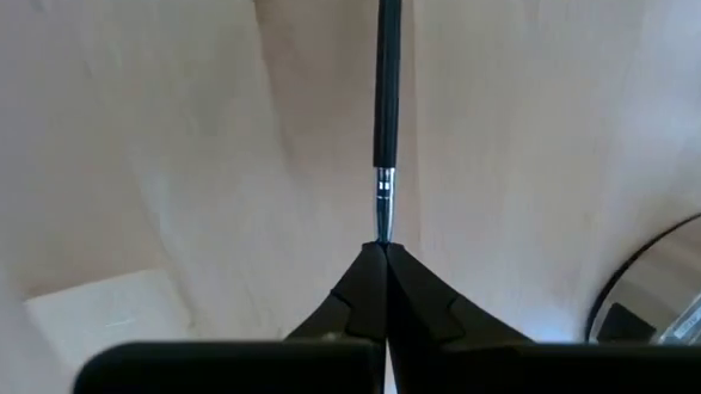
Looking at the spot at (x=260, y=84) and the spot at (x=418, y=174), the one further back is the spot at (x=418, y=174).
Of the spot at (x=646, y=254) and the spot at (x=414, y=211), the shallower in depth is the spot at (x=414, y=211).
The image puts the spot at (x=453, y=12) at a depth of 123 millimetres.
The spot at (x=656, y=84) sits 162 millimetres from the camera.
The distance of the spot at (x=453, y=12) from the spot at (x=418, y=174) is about 57 millimetres.
